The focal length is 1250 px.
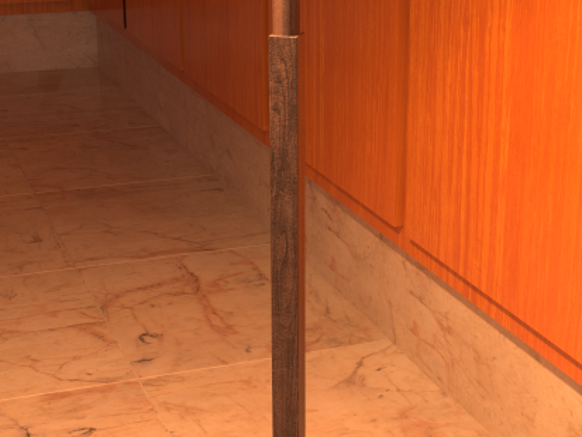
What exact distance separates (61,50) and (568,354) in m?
3.84

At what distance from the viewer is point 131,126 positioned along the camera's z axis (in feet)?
14.3

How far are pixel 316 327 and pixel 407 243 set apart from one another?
38 centimetres

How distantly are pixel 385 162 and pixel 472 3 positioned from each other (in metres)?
0.49

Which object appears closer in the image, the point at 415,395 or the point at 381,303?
the point at 415,395

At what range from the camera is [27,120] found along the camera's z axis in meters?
4.45

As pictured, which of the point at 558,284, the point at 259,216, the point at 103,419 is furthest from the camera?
the point at 259,216

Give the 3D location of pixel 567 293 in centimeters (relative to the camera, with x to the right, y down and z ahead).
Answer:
(40, 11, 182)

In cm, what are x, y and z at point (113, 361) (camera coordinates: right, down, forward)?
(-36, 29, 252)

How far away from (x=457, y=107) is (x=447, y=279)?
34 centimetres

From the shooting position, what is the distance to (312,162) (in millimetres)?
2798

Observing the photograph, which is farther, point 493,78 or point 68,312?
point 68,312

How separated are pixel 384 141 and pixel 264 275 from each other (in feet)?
2.26

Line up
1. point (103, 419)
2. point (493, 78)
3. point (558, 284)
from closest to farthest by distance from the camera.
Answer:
point (558, 284)
point (493, 78)
point (103, 419)

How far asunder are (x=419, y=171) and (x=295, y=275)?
92 centimetres

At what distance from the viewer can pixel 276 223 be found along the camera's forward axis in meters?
1.37

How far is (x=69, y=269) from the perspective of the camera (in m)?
3.02

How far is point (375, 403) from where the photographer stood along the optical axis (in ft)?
7.66

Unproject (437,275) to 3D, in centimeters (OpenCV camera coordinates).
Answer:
(27, 10, 228)

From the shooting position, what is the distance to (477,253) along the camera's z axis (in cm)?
208

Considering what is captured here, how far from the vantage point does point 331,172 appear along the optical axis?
269 cm

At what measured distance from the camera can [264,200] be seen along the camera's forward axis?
3.34 meters
